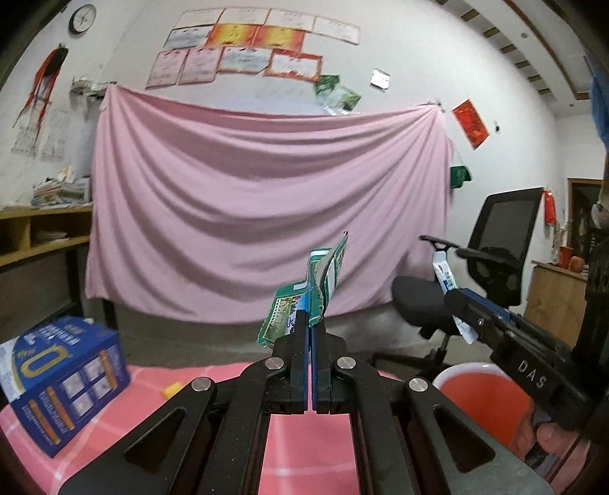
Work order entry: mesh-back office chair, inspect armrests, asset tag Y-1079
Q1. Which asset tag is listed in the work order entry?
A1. Y-1079

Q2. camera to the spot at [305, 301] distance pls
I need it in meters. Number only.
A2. 0.127

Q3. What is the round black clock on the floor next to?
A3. The clock isn't on the floor; it hangs high on the wall at the upper left.

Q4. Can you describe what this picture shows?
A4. A black gripper holds a green and white packet over a pink checked cloth, in a room with a hanging pink sheet, certificates on the wall, an office chair and a box.

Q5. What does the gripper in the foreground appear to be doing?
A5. Holding up a crumpled wrapper

